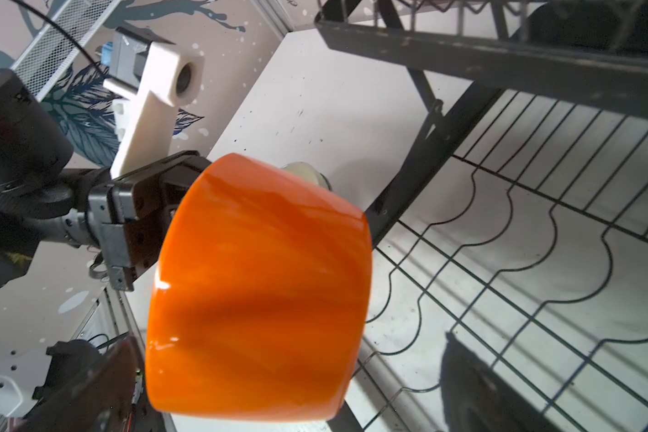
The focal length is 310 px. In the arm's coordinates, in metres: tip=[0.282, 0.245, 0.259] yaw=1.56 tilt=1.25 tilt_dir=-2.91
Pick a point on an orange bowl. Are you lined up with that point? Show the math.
Orange bowl: pixel (260, 299)
Going straight down, the gripper lands at: (320, 368)
Offset right in the image ≈ -0.007 m
Offset up in the image ≈ 0.017 m
Image right, in the arm's axes = (cos(yaw), sin(yaw)) = (cos(1.56), sin(1.56)) = (0.011, 1.000)
Image up, in the arm's axes = (-sin(yaw), cos(yaw)) = (-1.000, 0.011)
Move = offset right × image right + offset up × image up = -0.007 × (0.011, 1.000) + 0.017 × (-1.000, 0.011) = (-0.017, -0.007) m
New position = tip + move = (0.282, 0.245) + (-0.017, -0.007) = (0.265, 0.238) m
Length of the move = √((-0.017)² + (-0.007)²) = 0.018 m
Lined up (within 0.02 m)? 0.018 < 0.02, so yes
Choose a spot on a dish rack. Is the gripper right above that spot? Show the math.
Dish rack: pixel (598, 325)
Going straight down, the gripper lands at: (320, 368)
Offset right in the image ≈ 0.114 m
Offset up in the image ≈ 0.043 m
Image right, in the arm's axes = (cos(yaw), sin(yaw)) = (cos(1.56), sin(1.56)) = (0.011, 1.000)
Image up, in the arm's axes = (-sin(yaw), cos(yaw)) = (-1.000, 0.011)
Move = offset right × image right + offset up × image up = 0.114 × (0.011, 1.000) + 0.043 × (-1.000, 0.011) = (-0.042, 0.114) m
New position = tip + move = (0.282, 0.245) + (-0.042, 0.114) = (0.240, 0.359) m
Length of the move = √((-0.042)² + 0.114²) = 0.121 m
Lined up (within 0.02 m)? 0.121 ≥ 0.02, so no
